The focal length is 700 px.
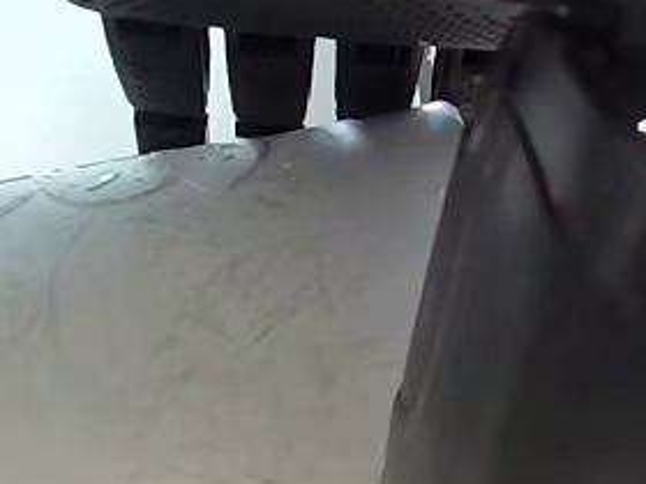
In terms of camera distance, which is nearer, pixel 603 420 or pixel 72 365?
pixel 603 420

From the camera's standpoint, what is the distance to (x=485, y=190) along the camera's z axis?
6.2 cm

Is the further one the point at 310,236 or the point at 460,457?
the point at 310,236

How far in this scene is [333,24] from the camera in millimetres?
86

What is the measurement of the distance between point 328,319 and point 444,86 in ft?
0.221

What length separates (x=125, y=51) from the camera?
5.19 inches

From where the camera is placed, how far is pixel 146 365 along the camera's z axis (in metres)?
0.098

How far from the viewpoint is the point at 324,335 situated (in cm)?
9.4

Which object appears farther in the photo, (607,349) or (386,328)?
(386,328)

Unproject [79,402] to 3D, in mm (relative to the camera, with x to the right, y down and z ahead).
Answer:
(-32, 21, 99)

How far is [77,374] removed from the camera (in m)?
0.100

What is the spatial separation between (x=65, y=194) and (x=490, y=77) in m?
0.077

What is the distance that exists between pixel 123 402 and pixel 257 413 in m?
0.018

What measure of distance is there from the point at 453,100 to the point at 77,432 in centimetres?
8.8

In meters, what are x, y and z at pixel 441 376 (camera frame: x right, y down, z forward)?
(0.012, 0.013, 0.069)

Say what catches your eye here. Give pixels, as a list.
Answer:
- cup (93, 365)

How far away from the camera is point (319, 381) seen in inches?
3.63

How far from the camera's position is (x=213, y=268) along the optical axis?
0.334 ft
